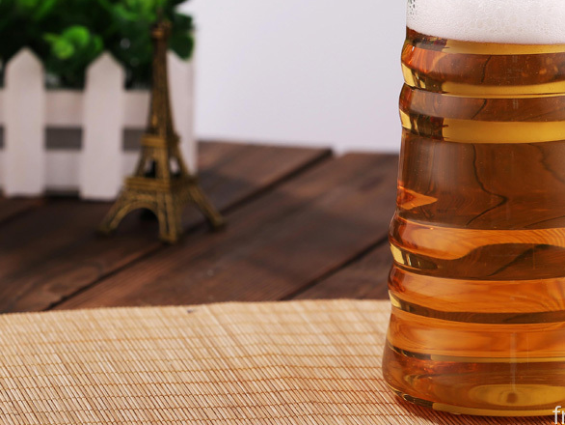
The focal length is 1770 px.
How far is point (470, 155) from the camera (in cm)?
67.2
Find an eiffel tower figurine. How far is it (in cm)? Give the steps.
Location: (161, 162)
Opposite edges: (159, 21), (161, 240)
Size in pixels = √((161 − 159)² + (240 − 21)²) = 219 px
Real size ≈ 12.0 cm
Distance = focal length × real size ÷ size in pixels = 1770 × 12.0 ÷ 219 = 97.0 cm
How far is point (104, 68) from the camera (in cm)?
102.5
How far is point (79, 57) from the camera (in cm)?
103.2
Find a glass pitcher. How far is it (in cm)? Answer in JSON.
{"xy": [524, 82], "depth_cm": 66.7}
